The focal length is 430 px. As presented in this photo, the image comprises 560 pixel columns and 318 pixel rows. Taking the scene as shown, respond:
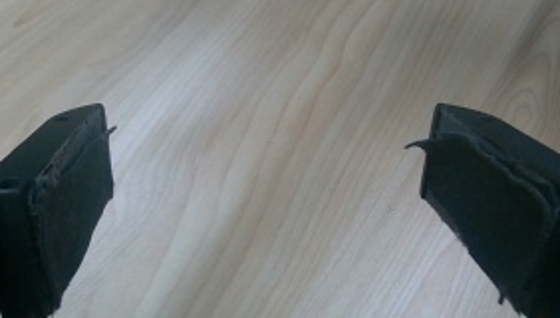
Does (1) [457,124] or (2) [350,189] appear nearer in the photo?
(1) [457,124]

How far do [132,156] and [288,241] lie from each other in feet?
0.32

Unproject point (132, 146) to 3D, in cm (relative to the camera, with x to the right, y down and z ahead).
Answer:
(-8.4, -0.7, 23.6)

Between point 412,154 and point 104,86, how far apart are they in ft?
0.61

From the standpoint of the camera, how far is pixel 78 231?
7.8 cm

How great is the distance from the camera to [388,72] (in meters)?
0.28

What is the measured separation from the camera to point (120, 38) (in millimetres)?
268

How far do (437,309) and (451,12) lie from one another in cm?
20.5

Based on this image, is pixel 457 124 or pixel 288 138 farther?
pixel 288 138

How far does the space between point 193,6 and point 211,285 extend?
0.610 feet

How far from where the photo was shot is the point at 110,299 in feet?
0.66

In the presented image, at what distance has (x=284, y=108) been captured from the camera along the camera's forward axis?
0.26 m

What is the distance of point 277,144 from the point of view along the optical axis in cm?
24.8

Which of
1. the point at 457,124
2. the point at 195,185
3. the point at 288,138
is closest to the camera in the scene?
the point at 457,124

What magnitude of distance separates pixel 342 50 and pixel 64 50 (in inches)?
7.09

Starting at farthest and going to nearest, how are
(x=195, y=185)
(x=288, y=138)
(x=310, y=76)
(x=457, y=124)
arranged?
(x=310, y=76)
(x=288, y=138)
(x=195, y=185)
(x=457, y=124)

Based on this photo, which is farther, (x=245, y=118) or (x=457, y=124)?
(x=245, y=118)

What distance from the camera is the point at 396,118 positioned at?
0.27 meters

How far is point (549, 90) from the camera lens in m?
0.29

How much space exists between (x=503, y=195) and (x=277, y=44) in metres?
0.22

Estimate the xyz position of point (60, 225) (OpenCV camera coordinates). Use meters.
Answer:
(-0.037, 0.011, 0.070)

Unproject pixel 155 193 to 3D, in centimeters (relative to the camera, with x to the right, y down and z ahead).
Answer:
(-6.7, 1.9, 22.6)

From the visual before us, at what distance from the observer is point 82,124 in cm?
8.1
